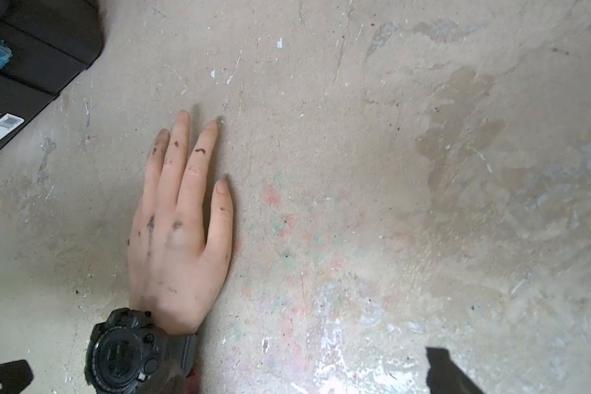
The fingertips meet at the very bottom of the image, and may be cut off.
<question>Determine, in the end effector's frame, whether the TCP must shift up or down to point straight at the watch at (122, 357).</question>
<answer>down</answer>
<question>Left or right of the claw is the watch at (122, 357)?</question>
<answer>left</answer>
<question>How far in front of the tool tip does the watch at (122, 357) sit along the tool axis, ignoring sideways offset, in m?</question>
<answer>0.075 m</answer>
